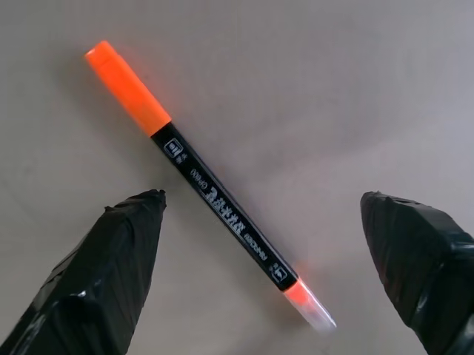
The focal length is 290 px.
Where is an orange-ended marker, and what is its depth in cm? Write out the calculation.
Position in the image: (208, 192)
Opposite edges: (93, 47), (329, 328)
Size in pixels = sqrt((329 - 93)**2 + (328 - 47)**2) = 367 px
Physical size ~ 14.9 cm
Depth = focal length * physical size / size in pixels = 290 * 14.9 / 367 = 11.8 cm
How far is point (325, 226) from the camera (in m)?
0.126
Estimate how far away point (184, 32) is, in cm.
9.9
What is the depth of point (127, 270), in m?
0.069
